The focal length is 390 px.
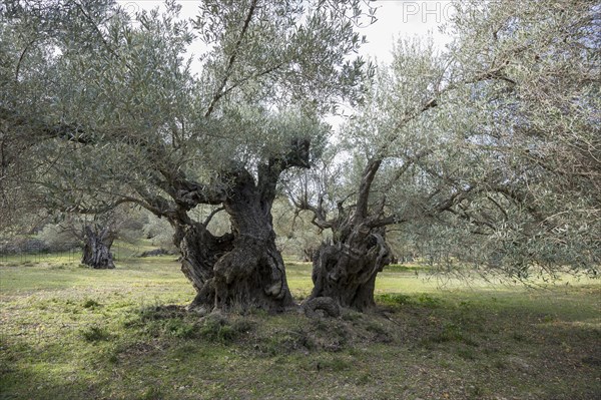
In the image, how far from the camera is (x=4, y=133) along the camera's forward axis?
546cm

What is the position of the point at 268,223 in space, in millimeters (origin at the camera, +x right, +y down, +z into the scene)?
(-1028, 750, 12656)

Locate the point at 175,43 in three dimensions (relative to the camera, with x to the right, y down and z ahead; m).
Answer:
(-2.57, -3.22, 8.00)

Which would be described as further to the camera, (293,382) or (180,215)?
(180,215)

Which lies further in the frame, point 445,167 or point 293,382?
point 445,167

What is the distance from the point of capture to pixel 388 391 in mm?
6918

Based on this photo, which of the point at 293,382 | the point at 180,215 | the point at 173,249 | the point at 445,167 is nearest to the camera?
the point at 293,382

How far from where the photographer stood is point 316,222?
57.4 ft

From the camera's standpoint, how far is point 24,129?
18.1 ft

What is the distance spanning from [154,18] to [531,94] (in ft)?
23.5

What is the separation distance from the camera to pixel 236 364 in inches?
313

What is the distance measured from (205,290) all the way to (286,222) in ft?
41.4

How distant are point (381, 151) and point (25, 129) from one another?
7400 millimetres

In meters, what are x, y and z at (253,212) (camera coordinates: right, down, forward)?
(-1.46, 0.38, 12.16)

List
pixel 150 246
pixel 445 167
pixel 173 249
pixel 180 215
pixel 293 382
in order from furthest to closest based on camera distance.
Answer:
pixel 150 246 > pixel 173 249 > pixel 180 215 > pixel 445 167 > pixel 293 382

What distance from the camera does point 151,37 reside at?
6555 millimetres

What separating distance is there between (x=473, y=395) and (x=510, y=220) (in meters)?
3.29

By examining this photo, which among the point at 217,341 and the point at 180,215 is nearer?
the point at 217,341

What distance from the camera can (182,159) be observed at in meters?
7.13

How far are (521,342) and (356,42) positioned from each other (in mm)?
9544

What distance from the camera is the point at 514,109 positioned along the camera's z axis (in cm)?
728

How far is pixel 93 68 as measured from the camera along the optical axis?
5.32 metres

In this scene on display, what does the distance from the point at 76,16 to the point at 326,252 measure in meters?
9.40
